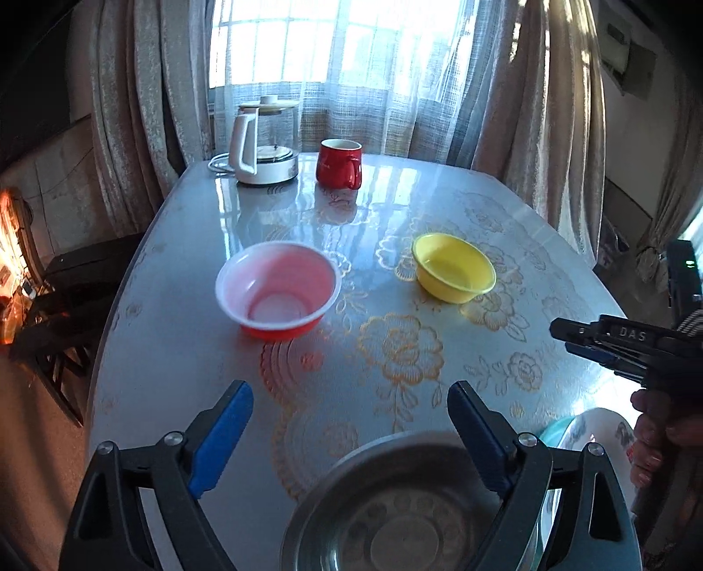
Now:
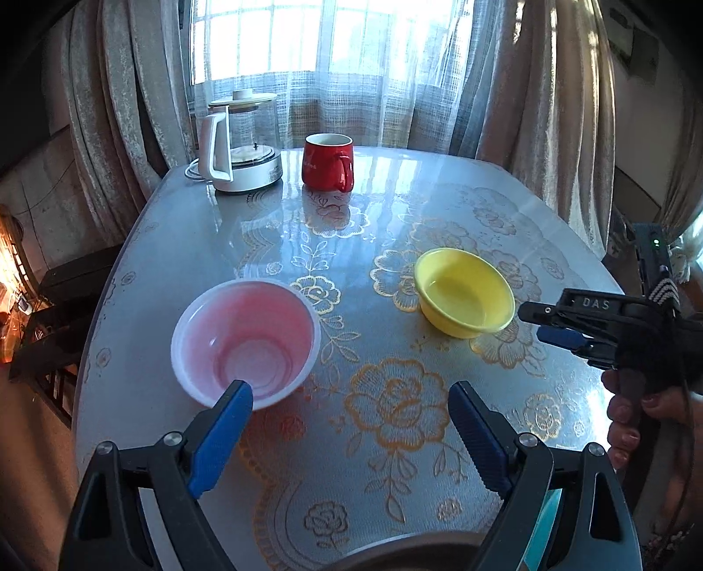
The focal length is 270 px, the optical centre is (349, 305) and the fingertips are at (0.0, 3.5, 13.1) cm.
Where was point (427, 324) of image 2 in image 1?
[423, 291]
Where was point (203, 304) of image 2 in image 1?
[242, 258]
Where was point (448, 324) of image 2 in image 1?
[440, 287]
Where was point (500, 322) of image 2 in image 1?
[483, 287]
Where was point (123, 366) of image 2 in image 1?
[152, 318]
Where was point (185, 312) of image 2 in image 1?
[226, 263]
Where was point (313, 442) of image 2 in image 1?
[329, 373]
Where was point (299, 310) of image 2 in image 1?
[324, 267]
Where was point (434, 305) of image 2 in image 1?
[428, 271]
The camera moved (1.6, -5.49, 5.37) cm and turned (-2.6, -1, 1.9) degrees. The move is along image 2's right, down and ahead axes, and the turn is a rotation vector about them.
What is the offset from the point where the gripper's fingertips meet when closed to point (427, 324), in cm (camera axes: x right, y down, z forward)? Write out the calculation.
Match in image 1: (423, 291)
Lens distortion: small
Without the rotation = (423, 291) rotated by (2.6, 1, -1.9) degrees = (428, 276)
Parallax in y = 276 - 324 = -48 px
Pixels from centre = 276 - 305 = -29 px
Depth = (focal length * move down - pixels from centre * move ahead) / parallax = (270 * (-5.49) - (-29) * 5.37) / (-48) = (-1482.3 - (-155.73)) / (-48) = -1326.57 / (-48) = 27.6 cm
Right of the camera ≈ 8.3 cm
Down from the camera ≈ 2.0 cm
From the fingertips = (right, down, depth) - fingertips = (8.3, 2.0, 27.6) - (0.0, 3.5, 13.1) = (8.3, -1.5, 14.5) cm
Between the fingers? no
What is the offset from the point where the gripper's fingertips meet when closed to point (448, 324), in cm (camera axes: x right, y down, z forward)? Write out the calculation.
Match in image 1: (440, 287)
Lens distortion: small
Without the rotation = (440, 287) rotated by (2.6, 1, -1.9) degrees = (445, 271)
Parallax in y = 271 - 324 = -53 px
Pixels from centre = 271 - 305 = -34 px
Depth = (focal length * move down - pixels from centre * move ahead) / parallax = (270 * (-5.49) - (-34) * 5.37) / (-53) = (-1482.3 - (-182.58)) / (-53) = -1299.72 / (-53) = 24.5 cm
Right of the camera ≈ 9.5 cm
Down from the camera ≈ 1.8 cm
From the fingertips = (right, down, depth) - fingertips = (9.5, 1.8, 24.5) - (0.0, 3.5, 13.1) = (9.5, -1.7, 11.4) cm
Between the fingers? no
